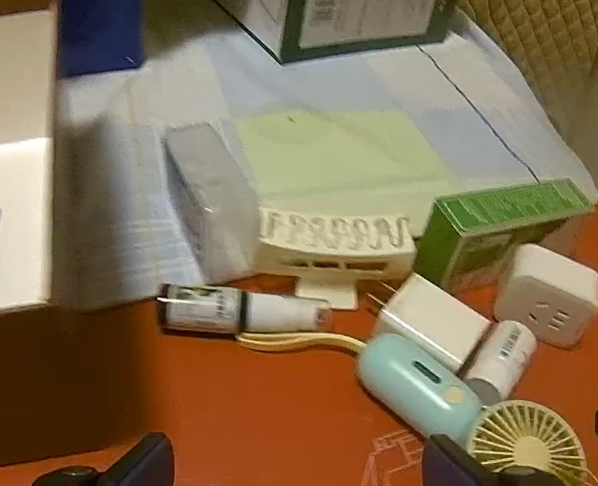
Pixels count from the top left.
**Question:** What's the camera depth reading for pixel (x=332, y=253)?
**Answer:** Depth: 30 cm.

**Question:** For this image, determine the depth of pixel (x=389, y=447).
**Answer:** 27 cm from the camera.

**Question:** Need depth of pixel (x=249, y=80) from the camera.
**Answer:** That's 47 cm.

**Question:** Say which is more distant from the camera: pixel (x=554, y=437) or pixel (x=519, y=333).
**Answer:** Pixel (x=519, y=333), I'd say.

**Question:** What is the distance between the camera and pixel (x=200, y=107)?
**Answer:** Depth: 43 cm.

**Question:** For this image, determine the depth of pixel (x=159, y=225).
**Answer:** Roughly 34 cm from the viewpoint.

